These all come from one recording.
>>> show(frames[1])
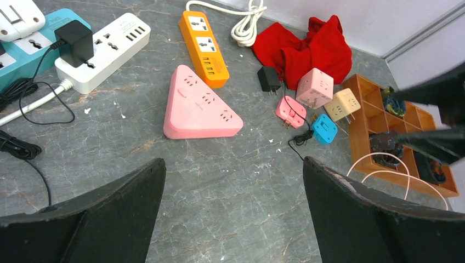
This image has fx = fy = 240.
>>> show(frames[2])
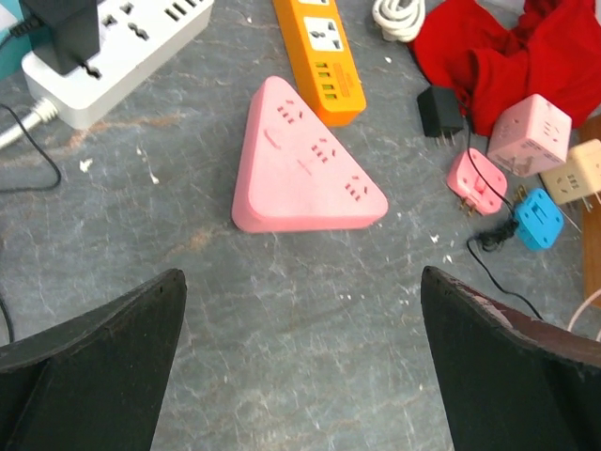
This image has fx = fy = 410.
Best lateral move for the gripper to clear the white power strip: right.
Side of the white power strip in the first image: left.
